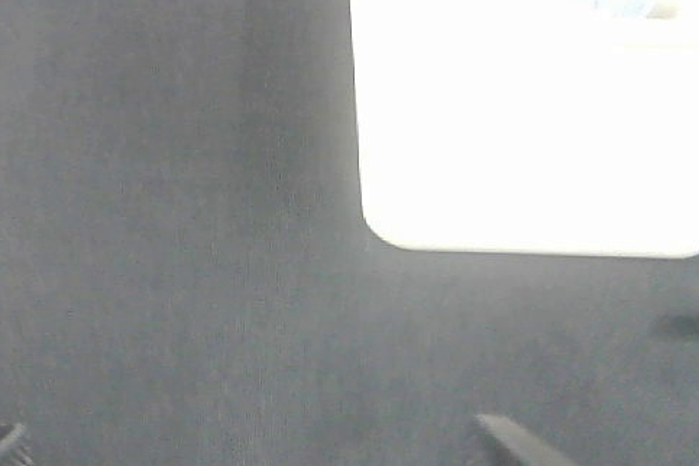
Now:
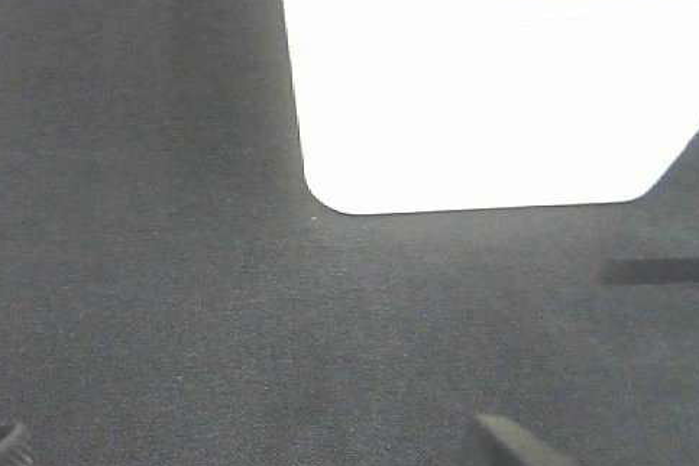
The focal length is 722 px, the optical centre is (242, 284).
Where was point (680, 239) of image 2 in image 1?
out of view
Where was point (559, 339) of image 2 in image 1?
[606, 388]
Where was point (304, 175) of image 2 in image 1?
[361, 206]
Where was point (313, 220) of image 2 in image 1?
[366, 250]
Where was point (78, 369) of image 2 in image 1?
[131, 372]
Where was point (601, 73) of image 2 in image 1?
[668, 129]
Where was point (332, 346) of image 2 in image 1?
[377, 373]
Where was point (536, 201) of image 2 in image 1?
[592, 250]
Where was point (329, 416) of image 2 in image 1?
[369, 441]
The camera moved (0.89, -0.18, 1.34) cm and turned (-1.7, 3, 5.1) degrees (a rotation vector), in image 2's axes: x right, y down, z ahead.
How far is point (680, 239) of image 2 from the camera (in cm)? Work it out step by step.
Match in image 1: out of view, so can't triangulate
Estimated depth ≈ 43.9 cm
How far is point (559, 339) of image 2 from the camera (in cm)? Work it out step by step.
Match in image 1: (606, 388)
Lens distortion: small
Corrected for the turn = (606, 388) rotated by (1.7, -3, -5.1) degrees = (565, 334)
Shift in x = 565 - 559 = 6 px, too small to triangulate
Estimated depth ≈ 40.1 cm
